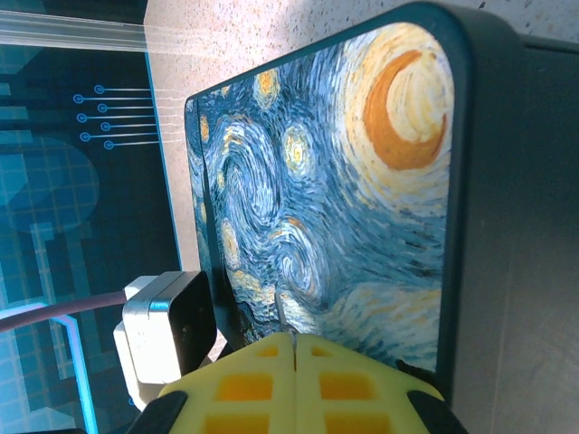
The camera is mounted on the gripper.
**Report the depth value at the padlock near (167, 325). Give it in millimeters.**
150 mm

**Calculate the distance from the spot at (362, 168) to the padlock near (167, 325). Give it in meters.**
0.116 m

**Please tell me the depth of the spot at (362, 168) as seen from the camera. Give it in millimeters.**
74 mm

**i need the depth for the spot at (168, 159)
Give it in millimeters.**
641 mm

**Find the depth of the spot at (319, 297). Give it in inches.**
3.9 in

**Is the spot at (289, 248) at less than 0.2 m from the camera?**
yes

